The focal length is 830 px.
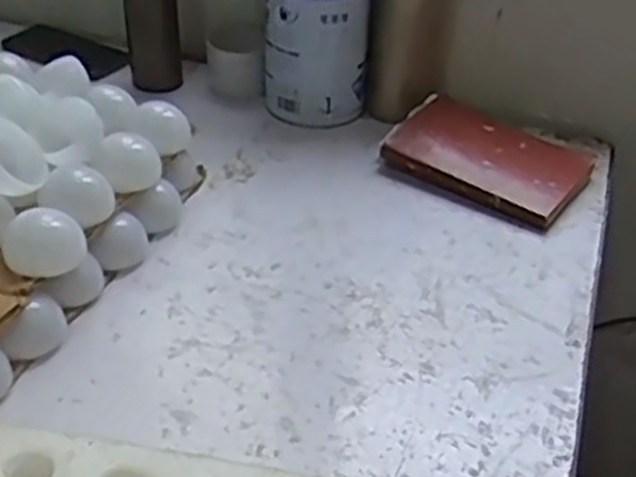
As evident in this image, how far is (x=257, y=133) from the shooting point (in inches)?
39.61

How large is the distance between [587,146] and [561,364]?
359mm

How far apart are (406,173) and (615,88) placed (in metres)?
0.279

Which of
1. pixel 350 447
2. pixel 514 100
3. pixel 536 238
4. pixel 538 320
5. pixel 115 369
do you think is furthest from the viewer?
pixel 514 100

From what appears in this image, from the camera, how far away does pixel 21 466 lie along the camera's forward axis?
0.516 m

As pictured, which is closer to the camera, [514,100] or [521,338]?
[521,338]

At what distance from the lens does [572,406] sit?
667 mm

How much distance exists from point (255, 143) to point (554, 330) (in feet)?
1.396

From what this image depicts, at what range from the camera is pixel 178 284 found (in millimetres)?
781

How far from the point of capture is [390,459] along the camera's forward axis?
61.7 cm

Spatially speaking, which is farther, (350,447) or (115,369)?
(115,369)

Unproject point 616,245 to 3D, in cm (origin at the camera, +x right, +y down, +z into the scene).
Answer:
(40.0, 1.0, 109.3)

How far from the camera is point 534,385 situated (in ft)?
2.250

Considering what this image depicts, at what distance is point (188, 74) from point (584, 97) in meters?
0.502

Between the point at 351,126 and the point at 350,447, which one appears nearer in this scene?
the point at 350,447

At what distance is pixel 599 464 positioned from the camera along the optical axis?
4.282ft

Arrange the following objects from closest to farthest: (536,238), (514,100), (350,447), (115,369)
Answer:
(350,447) → (115,369) → (536,238) → (514,100)

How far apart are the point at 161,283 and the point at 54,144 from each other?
166 millimetres

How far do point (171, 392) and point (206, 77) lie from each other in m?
0.535

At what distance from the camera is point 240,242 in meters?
0.839

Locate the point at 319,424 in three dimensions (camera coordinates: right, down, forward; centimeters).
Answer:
(0.1, 14.7, 64.5)

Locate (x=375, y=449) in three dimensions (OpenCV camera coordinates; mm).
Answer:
(44, 163, 624)

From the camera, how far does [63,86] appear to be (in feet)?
2.851
